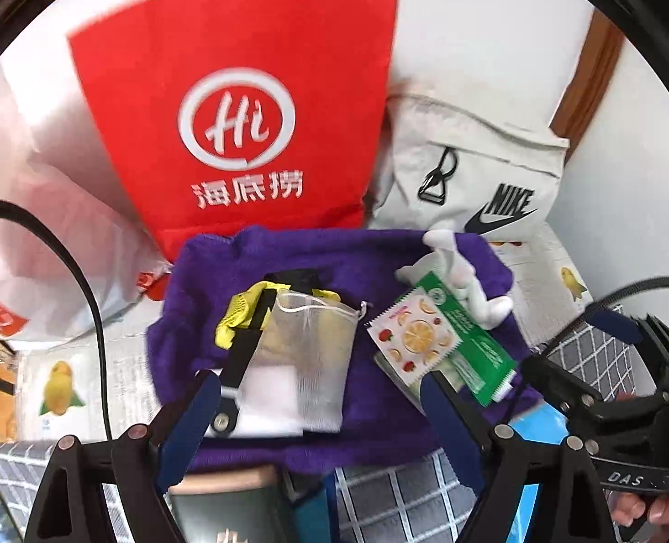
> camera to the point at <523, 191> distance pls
29.2 cm.
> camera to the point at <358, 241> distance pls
28.7 cm.
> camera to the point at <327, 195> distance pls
25.4 cm.
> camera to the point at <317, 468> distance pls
15.9 cm.
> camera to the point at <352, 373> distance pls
23.2 cm.
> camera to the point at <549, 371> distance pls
10.2 cm.
